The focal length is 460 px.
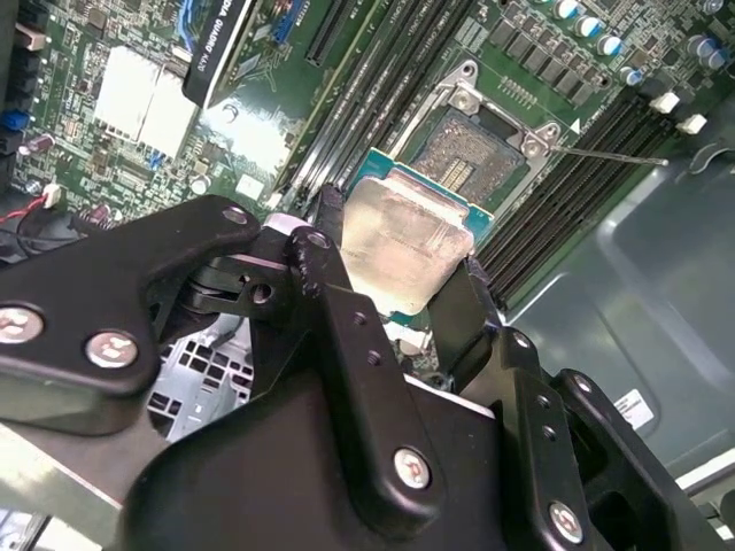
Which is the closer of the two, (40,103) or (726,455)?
(726,455)

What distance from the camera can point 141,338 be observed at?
0.064 metres

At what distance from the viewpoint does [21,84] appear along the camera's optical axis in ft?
0.741

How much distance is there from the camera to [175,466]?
54mm

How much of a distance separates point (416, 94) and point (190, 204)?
0.535 ft

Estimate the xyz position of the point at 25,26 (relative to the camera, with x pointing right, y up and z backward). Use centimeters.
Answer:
(-16.0, 11.7, -21.3)

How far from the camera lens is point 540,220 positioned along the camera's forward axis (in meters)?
0.265

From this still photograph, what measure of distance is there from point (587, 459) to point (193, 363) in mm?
281

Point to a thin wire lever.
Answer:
(609,155)

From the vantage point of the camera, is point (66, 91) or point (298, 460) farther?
point (66, 91)

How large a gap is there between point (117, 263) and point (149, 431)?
2.8 cm

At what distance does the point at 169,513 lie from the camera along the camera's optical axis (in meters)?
0.049

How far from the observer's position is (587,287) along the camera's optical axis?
0.258m

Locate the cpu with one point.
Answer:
(408, 243)

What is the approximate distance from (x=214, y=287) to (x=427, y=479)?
6.2 cm

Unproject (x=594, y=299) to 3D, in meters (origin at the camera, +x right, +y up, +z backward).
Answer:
(0.126, -0.014, -0.249)

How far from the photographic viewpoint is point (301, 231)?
0.114 metres

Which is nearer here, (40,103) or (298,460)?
(298,460)

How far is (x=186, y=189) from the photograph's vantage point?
0.263m
